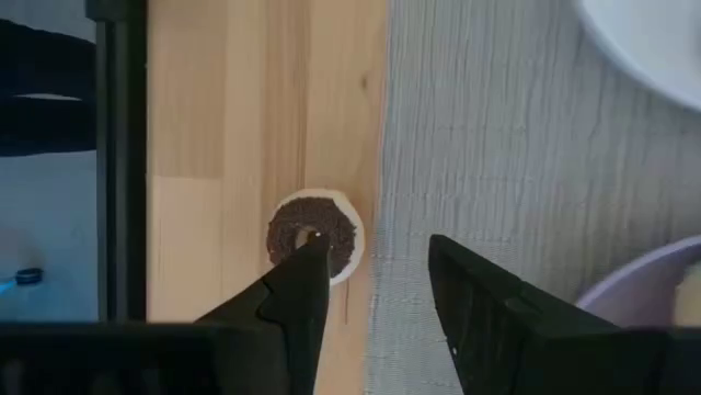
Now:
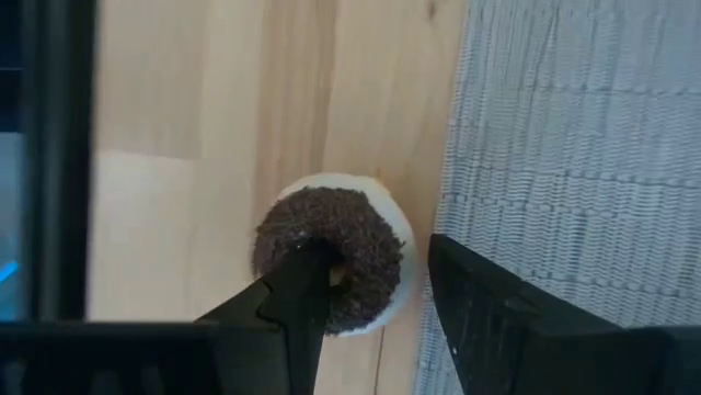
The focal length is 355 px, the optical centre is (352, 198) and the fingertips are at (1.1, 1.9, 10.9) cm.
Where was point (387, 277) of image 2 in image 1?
[347, 246]
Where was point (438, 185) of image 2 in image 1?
[375, 189]
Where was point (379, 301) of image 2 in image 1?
[343, 260]
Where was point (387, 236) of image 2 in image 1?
[346, 223]
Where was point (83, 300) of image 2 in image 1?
[145, 291]
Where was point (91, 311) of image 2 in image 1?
[151, 298]
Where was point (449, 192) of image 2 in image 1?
[381, 191]
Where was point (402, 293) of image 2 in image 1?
[356, 255]
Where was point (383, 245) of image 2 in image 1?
[344, 227]
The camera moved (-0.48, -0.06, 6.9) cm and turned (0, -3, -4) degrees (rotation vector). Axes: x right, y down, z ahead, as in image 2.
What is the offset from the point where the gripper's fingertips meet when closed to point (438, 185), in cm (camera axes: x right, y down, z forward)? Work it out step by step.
Same point in image 1: (375, 189)
Lens distortion: small
Without the rotation = (375, 189) rotated by (0, 3, 4) degrees = (394, 191)
Shift in x = 394 - 438 = -44 px
Pixels from centre = 394 - 352 = 42 px
Depth = (focal length × move right - pixels from centre × move ahead) / shift = (355 × (-0.48) - 42 × 6.9) / (-44) = (-170.4 - 289.8) / (-44) = -460.2 / (-44) = 10.5 cm
Right of the camera = (x - centre x) × depth / focal length = (438 - 352) × 10.5 / 355 = 2.5 cm
Down from the camera = (y - centre y) × depth / focal length = (185 - 198) × 10.5 / 355 = -0.4 cm
Offset = (right, down, depth) - fingertips = (2.5, -0.4, 10.5) - (1.1, 1.9, 10.9) = (1.4, -2.3, -0.4) cm
Between the fingers? no
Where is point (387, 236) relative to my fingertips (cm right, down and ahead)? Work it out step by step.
Same point in image 1: (346, 223)
Lens distortion: small
Without the rotation = (346, 223) rotated by (0, 3, 4) degrees = (363, 223)
Shift in x = 363 - 387 = -24 px
Pixels from centre = 363 - 352 = 11 px
Depth = (focal length × move right - pixels from centre × move ahead) / shift = (355 × (-0.48) - 11 × 6.9) / (-24) = (-170.4 - 75.9) / (-24) = -246.3 / (-24) = 10.3 cm
Right of the camera = (x - centre x) × depth / focal length = (387 - 352) × 10.3 / 355 = 1.0 cm
Down from the camera = (y - centre y) × depth / focal length = (236 - 198) × 10.3 / 355 = 1.1 cm
Offset = (right, down, depth) - fingertips = (1.0, 1.1, 10.3) - (1.1, 1.9, 10.9) = (-0.1, -0.8, -0.6) cm
Between the fingers? yes
